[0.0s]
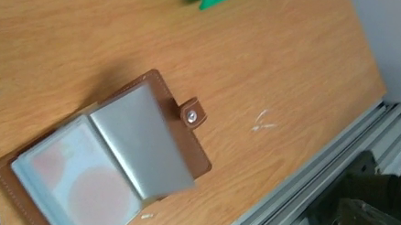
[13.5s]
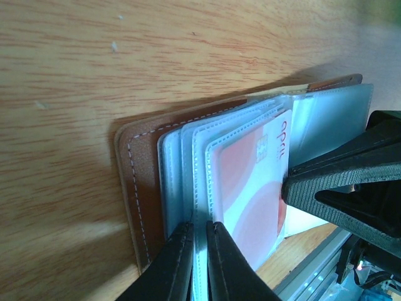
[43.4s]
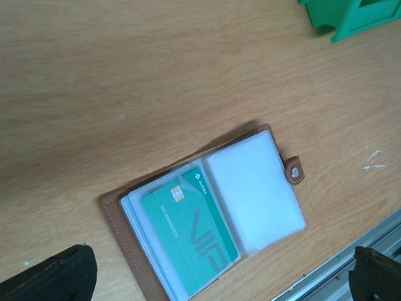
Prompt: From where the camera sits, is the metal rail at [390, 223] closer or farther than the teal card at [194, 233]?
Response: Farther

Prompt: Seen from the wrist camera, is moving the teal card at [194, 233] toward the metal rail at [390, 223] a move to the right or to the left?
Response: Right

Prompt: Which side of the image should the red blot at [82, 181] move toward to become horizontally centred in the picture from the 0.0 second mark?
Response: Right

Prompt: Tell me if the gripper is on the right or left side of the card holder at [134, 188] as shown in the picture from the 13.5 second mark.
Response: Right

